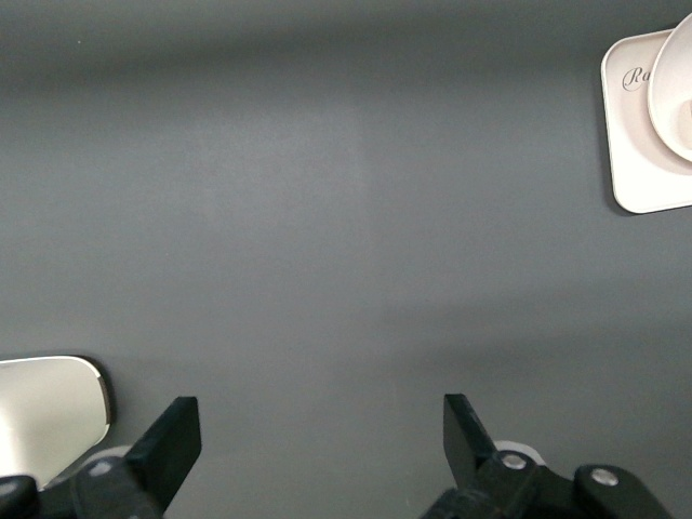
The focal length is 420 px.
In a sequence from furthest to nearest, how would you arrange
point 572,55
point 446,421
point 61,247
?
1. point 61,247
2. point 572,55
3. point 446,421

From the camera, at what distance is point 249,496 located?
1.984 feet

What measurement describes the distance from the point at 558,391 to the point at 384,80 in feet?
1.582

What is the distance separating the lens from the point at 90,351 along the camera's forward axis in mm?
588

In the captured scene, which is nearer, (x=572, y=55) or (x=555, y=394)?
(x=572, y=55)

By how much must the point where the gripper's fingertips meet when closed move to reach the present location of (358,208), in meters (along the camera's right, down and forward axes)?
(0.022, -0.137, 0.394)

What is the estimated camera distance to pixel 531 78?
21.06 inches

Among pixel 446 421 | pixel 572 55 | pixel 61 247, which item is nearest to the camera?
pixel 446 421

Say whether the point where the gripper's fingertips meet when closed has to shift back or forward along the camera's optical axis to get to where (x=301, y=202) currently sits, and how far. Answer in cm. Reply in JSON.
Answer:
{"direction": "forward", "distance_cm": 39.5}

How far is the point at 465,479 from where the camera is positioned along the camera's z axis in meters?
0.118

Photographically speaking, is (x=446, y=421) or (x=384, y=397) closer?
(x=446, y=421)

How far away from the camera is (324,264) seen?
0.567m

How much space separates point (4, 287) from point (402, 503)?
641 millimetres

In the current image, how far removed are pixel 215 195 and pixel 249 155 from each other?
0.070 metres

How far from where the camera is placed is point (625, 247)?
553 mm

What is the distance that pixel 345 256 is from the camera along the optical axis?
0.565 meters

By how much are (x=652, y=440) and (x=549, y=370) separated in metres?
0.178

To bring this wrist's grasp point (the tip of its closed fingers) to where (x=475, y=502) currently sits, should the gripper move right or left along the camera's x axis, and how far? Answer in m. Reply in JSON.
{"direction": "right", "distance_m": 0.036}

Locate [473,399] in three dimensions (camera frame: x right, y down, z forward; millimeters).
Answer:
(172, 188, 580)

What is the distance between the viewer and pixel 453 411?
0.447ft

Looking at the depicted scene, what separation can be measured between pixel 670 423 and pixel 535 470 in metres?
0.642

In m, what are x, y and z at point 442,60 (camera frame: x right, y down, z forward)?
(0.120, -0.263, 0.536)

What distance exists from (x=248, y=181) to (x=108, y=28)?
0.877 ft

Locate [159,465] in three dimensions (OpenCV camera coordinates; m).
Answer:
(-0.055, 0.058, 0.120)

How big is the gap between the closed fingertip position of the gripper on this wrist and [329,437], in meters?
0.465

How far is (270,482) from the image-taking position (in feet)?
1.973

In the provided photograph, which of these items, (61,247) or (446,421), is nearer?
(446,421)
